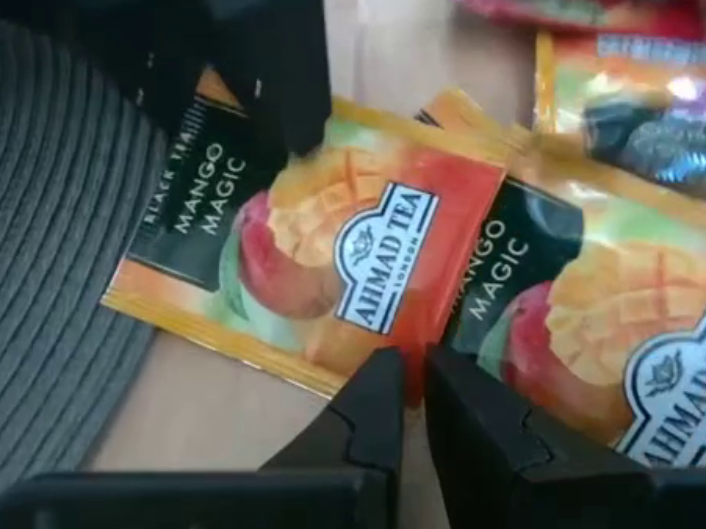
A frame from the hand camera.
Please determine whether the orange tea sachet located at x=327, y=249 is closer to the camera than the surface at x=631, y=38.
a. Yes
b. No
a
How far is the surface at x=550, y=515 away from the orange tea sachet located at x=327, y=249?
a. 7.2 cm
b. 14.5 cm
a
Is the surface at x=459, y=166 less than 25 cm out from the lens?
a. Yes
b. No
a
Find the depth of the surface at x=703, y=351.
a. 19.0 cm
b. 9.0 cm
b
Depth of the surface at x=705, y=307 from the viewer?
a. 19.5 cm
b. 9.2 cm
b
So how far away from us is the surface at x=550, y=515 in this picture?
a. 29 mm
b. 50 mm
b
